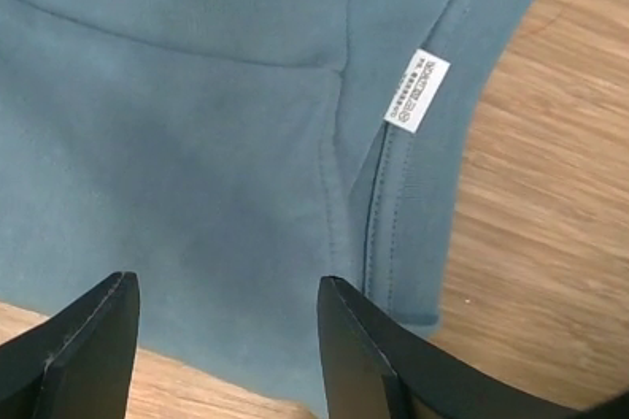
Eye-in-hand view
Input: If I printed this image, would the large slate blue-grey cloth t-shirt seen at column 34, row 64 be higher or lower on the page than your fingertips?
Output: higher
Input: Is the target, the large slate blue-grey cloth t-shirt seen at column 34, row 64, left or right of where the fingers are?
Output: left
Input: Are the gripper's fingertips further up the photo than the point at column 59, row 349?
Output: yes
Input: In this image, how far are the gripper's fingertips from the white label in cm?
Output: 10.7 centimeters
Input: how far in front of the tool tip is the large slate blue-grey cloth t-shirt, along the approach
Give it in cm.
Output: 8.1 centimeters
